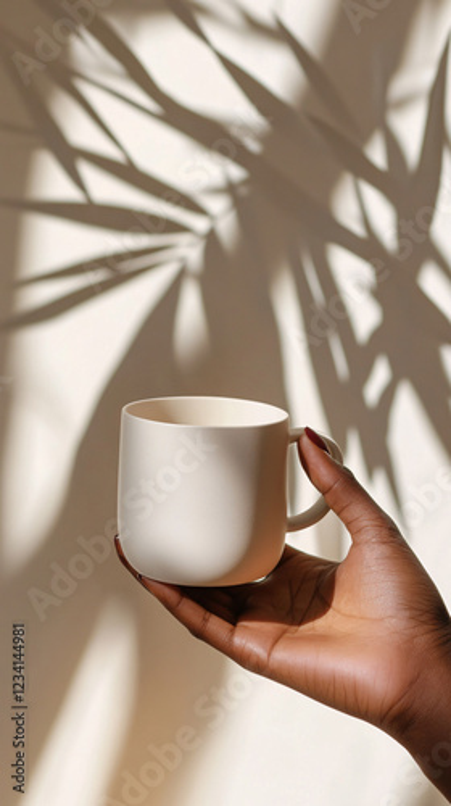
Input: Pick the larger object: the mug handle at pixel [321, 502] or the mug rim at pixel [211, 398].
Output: the mug rim
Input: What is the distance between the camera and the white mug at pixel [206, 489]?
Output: roughly 64.7 centimeters
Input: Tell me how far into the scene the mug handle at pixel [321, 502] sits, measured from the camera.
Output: roughly 71.7 centimeters
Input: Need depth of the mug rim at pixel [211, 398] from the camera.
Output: roughly 72.9 centimeters
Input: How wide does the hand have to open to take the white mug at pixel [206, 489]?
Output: roughly 8.9 centimeters
